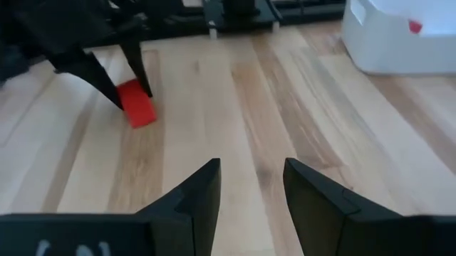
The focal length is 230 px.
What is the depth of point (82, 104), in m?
0.297
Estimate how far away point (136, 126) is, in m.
0.265
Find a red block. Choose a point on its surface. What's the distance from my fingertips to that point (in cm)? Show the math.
Where the fingertips would meet: pixel (252, 168), depth ≈ 10.9 cm
Red block: pixel (137, 103), depth ≈ 27.0 cm
Forward = object depth - fingertip depth = 27.0 - 10.9 = 16.1 cm
Right of the fingertips ≈ -11.9 cm
Down from the fingertips ≈ -4.9 cm
Total distance = sqrt(forward^2 + right^2 + down^2) = sqrt(16.1^2 + (-11.9)^2 + (-4.9)^2) = 20.6 cm
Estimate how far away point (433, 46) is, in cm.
27.3
